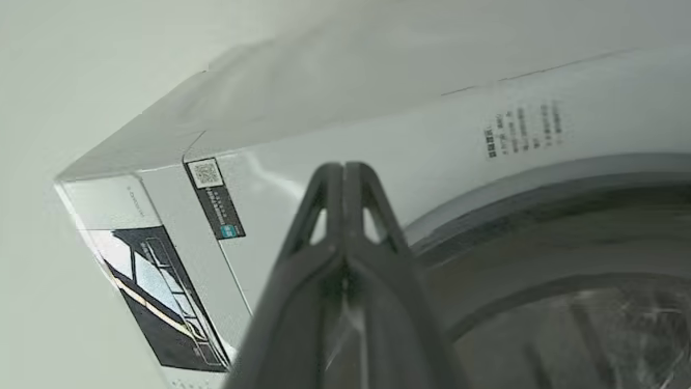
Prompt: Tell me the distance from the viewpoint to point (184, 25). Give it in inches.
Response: Close to 33.5in.

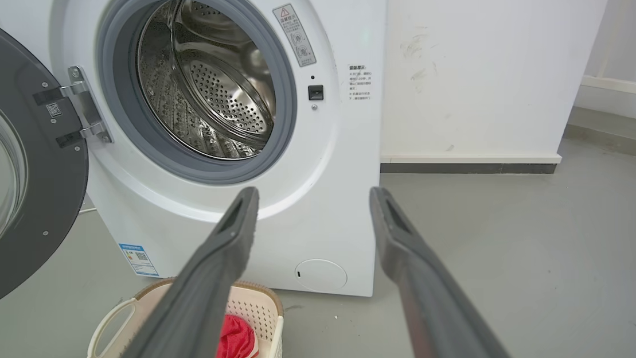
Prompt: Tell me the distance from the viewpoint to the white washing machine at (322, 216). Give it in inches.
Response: Close to 20.8in.

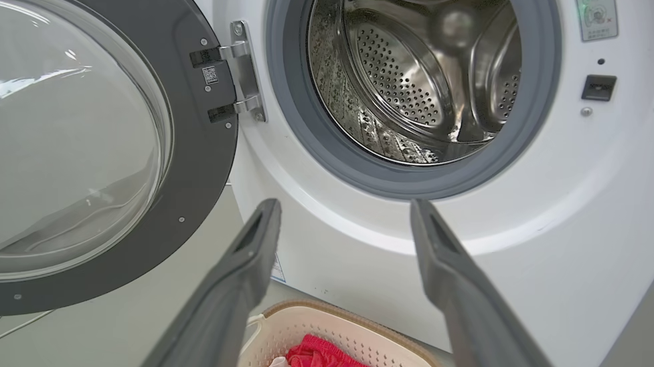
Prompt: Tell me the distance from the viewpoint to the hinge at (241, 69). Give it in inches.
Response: Close to 18.3in.

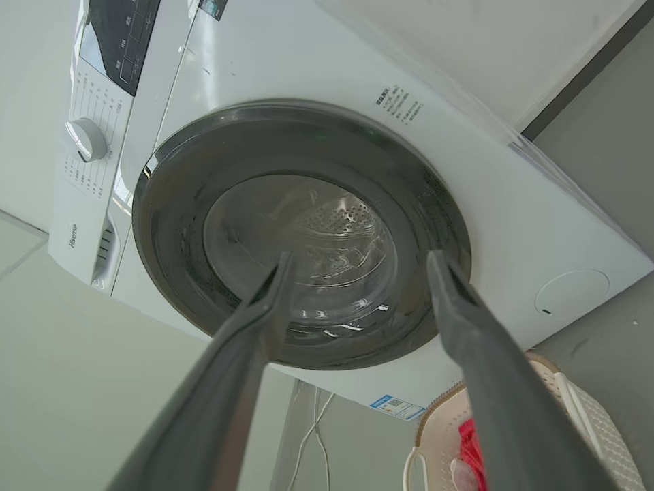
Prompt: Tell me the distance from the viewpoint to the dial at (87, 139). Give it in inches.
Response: Close to 17.9in.

